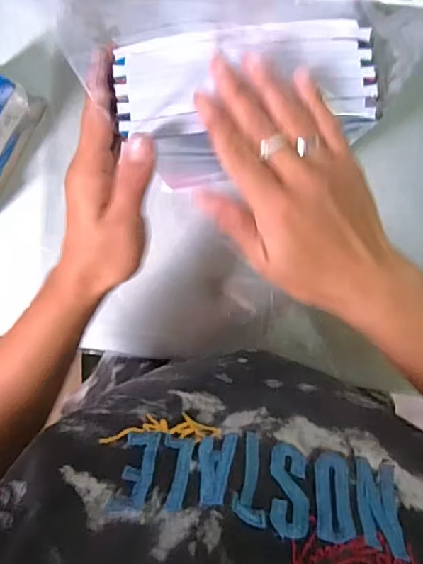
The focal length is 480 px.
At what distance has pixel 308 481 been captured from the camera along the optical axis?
23.9 centimetres

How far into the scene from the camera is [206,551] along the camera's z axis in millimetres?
195

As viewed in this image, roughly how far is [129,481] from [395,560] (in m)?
0.115

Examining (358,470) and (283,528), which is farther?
(358,470)

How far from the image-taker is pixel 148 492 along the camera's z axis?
0.225 metres

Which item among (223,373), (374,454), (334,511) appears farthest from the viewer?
(223,373)

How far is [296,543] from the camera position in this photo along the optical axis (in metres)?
0.214

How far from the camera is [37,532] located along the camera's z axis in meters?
0.212

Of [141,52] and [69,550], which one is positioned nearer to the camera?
[69,550]

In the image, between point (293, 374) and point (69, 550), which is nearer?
point (69, 550)

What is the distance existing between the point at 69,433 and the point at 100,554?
7.3cm

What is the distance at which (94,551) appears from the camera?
202 millimetres

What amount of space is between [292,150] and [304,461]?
160 millimetres

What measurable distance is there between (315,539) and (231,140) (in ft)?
0.627

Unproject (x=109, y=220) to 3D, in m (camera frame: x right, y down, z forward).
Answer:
(-0.060, -0.037, 0.280)

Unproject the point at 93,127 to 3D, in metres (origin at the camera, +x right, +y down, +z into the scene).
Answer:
(-0.071, -0.093, 0.278)

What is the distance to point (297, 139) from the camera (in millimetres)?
258

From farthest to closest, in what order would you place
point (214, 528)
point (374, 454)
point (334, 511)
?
point (374, 454), point (334, 511), point (214, 528)

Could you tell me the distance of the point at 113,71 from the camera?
0.908ft

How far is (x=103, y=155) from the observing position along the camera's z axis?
0.925ft

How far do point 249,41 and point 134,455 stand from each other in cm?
22.9

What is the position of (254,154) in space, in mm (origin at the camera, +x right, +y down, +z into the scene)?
(23, -70, 256)

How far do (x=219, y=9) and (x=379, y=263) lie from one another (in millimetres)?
357
